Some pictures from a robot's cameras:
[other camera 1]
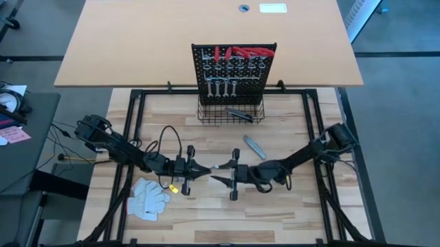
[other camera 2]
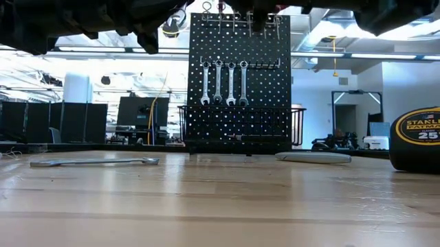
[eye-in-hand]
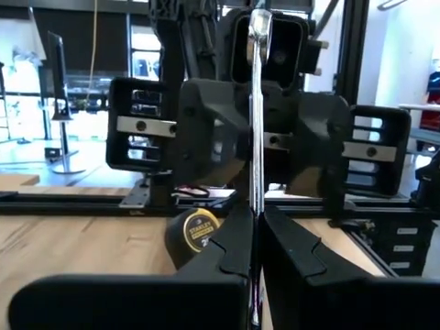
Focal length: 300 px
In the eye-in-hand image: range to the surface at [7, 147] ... 12.8 feet.
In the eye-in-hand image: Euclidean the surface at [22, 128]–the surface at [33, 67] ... 2.9 feet.
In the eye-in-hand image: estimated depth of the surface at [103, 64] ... 13.8 feet.
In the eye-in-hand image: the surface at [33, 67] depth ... 13.7 feet.
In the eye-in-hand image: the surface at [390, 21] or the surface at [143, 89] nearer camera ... The surface at [143, 89].
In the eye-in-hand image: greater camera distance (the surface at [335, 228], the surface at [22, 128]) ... The surface at [22, 128].
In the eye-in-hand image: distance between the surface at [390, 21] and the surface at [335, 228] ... 15.0 feet.
